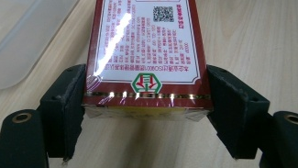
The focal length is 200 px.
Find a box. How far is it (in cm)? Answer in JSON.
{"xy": [145, 34], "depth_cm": 9.8}
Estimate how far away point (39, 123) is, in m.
0.063
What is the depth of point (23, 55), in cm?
13.9
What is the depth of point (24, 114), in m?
0.067
